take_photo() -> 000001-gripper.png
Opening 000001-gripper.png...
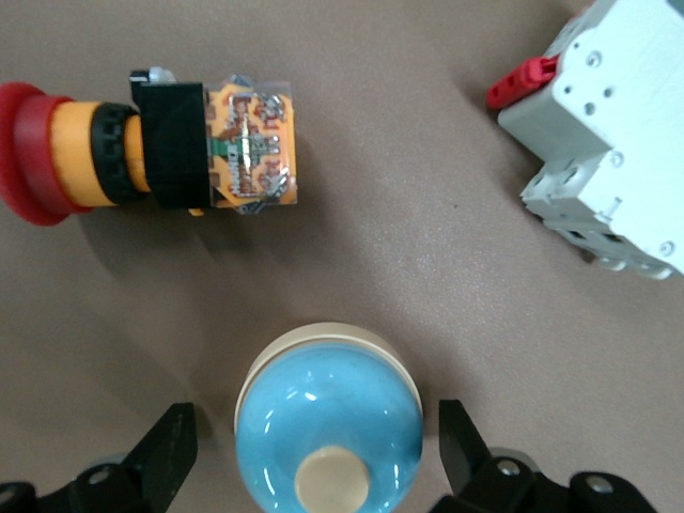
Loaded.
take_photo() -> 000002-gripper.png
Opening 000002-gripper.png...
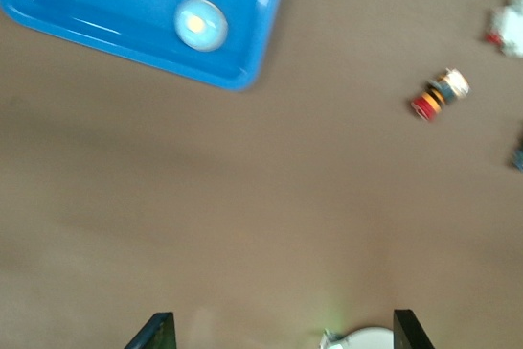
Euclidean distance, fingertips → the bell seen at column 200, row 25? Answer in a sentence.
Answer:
The distance separating the bell seen at column 200, row 25 from the fingertips is 42.2 centimetres.
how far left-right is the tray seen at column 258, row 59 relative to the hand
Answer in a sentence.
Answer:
The left-right offset of the tray seen at column 258, row 59 with respect to the end effector is 5.5 centimetres left.
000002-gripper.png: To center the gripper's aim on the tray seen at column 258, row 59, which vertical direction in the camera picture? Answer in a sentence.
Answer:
In the wrist camera frame, the gripper points at the tray seen at column 258, row 59 by going up.
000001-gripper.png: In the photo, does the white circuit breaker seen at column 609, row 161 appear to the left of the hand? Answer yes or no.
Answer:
no
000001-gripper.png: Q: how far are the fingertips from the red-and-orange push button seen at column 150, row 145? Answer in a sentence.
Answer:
Distance from the claw tips to the red-and-orange push button seen at column 150, row 145 is estimated at 11.3 centimetres.
